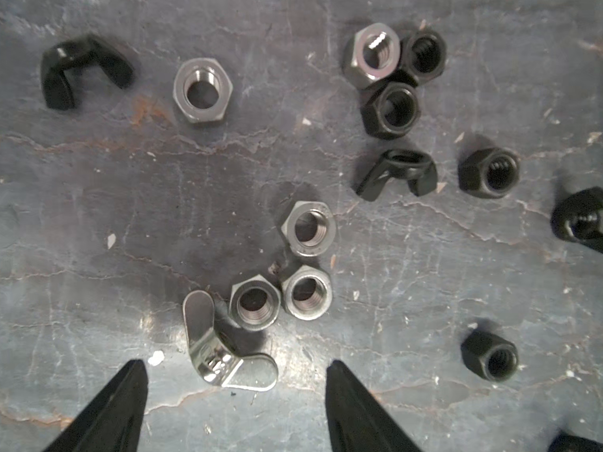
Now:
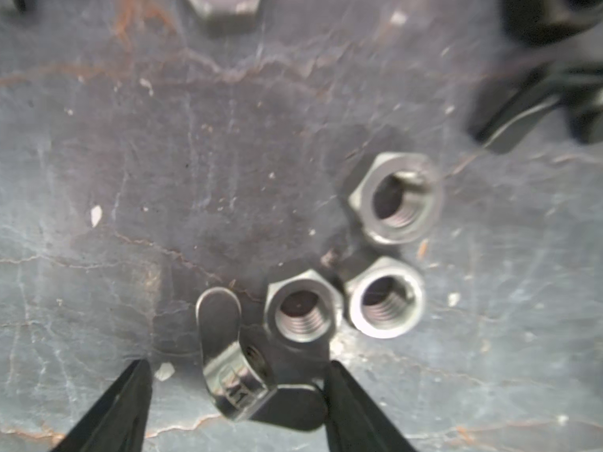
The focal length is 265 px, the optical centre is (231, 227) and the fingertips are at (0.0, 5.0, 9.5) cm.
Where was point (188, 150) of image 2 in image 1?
[178, 197]
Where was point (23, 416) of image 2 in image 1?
[38, 404]
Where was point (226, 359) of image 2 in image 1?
[205, 340]
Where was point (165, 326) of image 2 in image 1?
[158, 321]
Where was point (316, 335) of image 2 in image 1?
[265, 320]
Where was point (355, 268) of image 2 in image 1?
[288, 274]
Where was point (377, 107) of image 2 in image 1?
[298, 172]
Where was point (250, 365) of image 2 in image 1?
[222, 343]
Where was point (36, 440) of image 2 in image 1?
[46, 425]
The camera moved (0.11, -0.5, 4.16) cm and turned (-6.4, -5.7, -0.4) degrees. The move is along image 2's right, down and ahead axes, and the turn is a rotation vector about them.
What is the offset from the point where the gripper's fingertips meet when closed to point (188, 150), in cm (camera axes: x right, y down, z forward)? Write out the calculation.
Same point in image 1: (178, 197)
Lens distortion: small
Corrected for the turn = (178, 197) rotated by (6.4, 5.7, 0.4) degrees = (205, 167)
Disparity in x = 205 - 188 = 17 px
Pixels from centre = 205 - 231 = -26 px
Depth = (focal length · move right - pixels from centre · move ahead) / disparity = (265 · 0.11 - (-26) · 4.16) / 17 = (29.15 - (-108.16)) / 17 = 137.31 / 17 = 8.1 cm
Right of the camera = (x - centre x) · depth / focal length = (188 - 231) · 8.1 / 265 = -1.3 cm
Down from the camera = (y - centre y) · depth / focal length = (150 - 227) · 8.1 / 265 = -2.4 cm
From the fingertips = (right, down, depth) - fingertips = (-1.3, -2.4, 8.1) - (0.0, 5.0, 9.5) = (-1.3, -7.4, -1.4) cm
If I closed now, would that point be between the fingertips? no
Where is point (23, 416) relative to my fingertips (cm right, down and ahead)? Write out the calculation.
Same point in image 1: (38, 404)
Lens distortion: small
Corrected for the turn = (38, 404) rotated by (6.4, 5.7, 0.4) degrees = (85, 354)
Disparity in x = 85 - 23 = 62 px
Pixels from centre = 85 - 231 = -146 px
Depth = (focal length · move right - pixels from centre · move ahead) / disparity = (265 · 0.11 - (-146) · 4.16) / 62 = (29.15 - (-607.36)) / 62 = 636.51 / 62 = 10.3 cm
Right of the camera ≈ -8.1 cm
Down from the camera ≈ 6.9 cm
From the fingertips = (right, down, depth) - fingertips = (-8.1, 6.9, 10.3) - (0.0, 5.0, 9.5) = (-8.1, 1.9, 0.8) cm
If I closed now, would that point be between the fingertips? no
